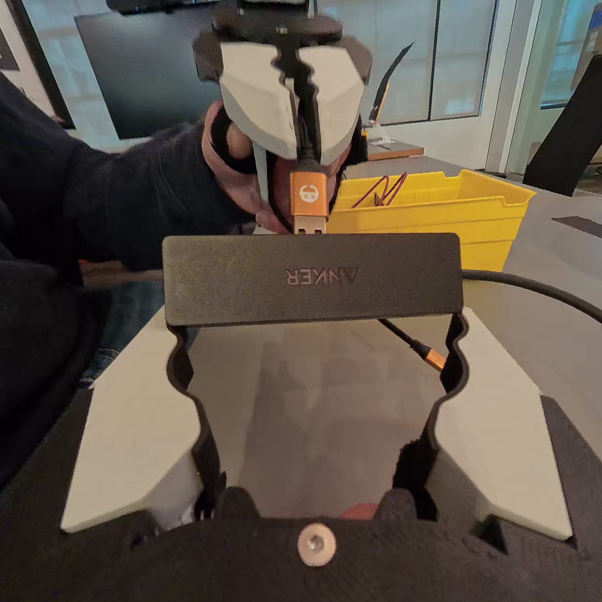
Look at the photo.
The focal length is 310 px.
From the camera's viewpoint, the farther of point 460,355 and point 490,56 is point 490,56.
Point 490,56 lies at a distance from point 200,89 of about 3.816 m.
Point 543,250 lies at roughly 0.453 m from the camera.
